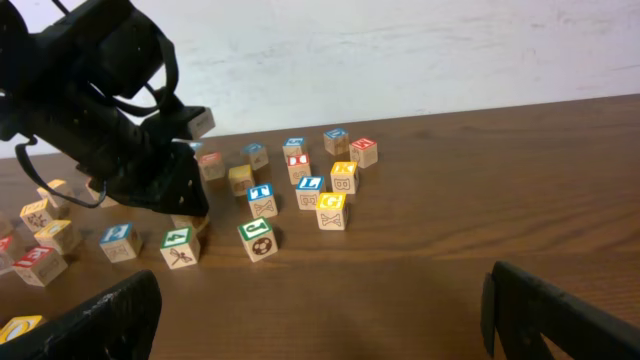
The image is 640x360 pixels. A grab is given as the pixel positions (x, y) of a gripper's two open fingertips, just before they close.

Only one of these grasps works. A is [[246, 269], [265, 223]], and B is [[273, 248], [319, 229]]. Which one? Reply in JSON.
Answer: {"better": "A", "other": "finger_hits_object"}

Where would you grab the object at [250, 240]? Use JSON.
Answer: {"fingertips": [[236, 254], [282, 235]]}

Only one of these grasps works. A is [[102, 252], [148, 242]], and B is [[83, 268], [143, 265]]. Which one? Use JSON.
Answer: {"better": "A", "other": "slips"}

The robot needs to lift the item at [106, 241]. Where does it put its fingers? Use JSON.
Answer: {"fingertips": [[97, 250], [155, 242]]}

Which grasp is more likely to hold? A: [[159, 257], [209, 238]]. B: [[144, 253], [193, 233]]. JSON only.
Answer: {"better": "A", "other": "slips"}

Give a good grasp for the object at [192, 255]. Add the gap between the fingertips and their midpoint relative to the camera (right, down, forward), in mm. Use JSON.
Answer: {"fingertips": [[160, 258], [208, 247]], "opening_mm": 53, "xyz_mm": [-144, 81, 352]}

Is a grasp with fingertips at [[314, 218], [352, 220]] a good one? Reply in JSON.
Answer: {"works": true}

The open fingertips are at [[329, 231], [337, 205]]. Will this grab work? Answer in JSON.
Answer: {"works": true}

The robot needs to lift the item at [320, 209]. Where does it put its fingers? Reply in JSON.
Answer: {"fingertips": [[305, 221], [360, 212]]}

